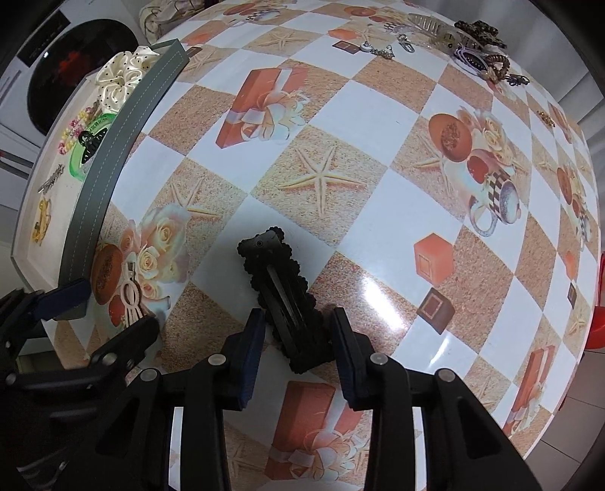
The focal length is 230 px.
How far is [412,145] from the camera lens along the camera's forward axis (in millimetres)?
138

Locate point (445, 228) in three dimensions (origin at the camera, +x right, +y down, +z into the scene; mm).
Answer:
(97, -19, 129)

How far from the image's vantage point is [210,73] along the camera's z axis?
0.163 meters

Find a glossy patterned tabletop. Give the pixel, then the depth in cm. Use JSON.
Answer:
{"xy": [351, 109], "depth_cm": 14.5}

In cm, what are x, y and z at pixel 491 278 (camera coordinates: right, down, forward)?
(13.8, 1.4, 12.2)

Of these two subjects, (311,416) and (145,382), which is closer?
(145,382)

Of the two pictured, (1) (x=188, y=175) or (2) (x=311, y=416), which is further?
(1) (x=188, y=175)

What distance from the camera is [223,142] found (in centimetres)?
14.9

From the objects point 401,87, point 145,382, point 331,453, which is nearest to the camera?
point 145,382

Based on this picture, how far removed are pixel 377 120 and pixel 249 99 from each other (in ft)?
0.332

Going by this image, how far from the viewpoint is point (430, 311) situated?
0.124 metres

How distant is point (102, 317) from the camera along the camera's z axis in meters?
0.140

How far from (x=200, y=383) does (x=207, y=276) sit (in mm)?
82

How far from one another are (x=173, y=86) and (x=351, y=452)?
35.3cm

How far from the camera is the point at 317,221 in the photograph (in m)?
0.136

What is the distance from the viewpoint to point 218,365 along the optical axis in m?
0.074

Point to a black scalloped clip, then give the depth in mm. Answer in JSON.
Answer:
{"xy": [283, 298], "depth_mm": 126}

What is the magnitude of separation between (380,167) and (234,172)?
0.097m

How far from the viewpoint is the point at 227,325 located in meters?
0.132

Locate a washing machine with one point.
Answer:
[72, 75]
